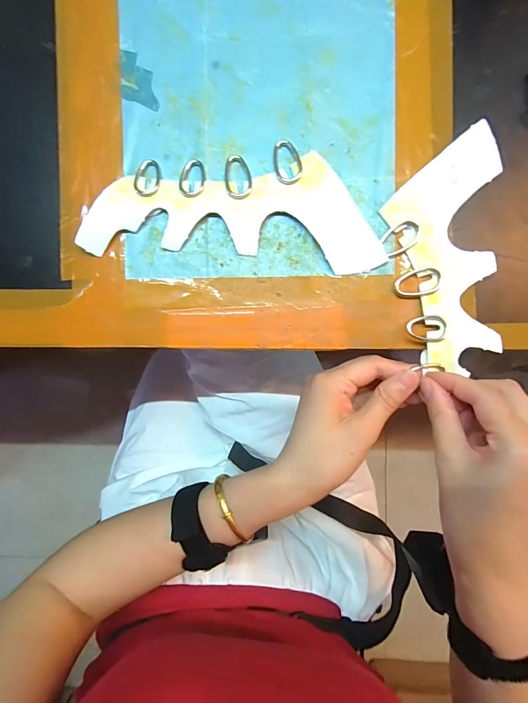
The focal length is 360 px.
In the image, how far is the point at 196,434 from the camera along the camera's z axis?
443 mm

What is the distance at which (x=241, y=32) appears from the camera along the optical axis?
26.8 centimetres

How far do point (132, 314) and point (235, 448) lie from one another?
218mm

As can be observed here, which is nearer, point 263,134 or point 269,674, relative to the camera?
point 269,674

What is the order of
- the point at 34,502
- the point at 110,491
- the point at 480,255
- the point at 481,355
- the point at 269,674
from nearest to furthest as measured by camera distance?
the point at 269,674, the point at 480,255, the point at 110,491, the point at 481,355, the point at 34,502

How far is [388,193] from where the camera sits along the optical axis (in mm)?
262

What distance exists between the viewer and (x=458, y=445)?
22.6cm

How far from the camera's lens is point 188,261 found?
0.27m

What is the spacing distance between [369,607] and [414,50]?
0.53 meters

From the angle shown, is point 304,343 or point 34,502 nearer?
point 304,343

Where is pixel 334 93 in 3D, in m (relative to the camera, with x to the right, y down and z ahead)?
(0.052, -0.192, 0.264)

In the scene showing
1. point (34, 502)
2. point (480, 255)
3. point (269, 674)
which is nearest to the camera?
point (269, 674)

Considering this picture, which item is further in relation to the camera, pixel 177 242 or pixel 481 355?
pixel 481 355

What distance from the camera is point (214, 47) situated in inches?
10.58

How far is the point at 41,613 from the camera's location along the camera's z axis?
238 mm

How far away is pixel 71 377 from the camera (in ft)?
3.22

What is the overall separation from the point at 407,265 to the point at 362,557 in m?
0.31

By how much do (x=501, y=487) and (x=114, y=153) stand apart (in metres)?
0.34

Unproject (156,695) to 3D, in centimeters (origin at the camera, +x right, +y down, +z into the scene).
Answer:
(-6.0, 19.2, 19.8)

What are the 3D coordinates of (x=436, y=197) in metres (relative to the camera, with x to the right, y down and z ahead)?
(0.124, -0.111, 0.256)

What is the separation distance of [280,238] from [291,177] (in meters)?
0.05

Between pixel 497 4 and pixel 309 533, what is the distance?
488 mm

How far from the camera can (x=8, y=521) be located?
1.06 m
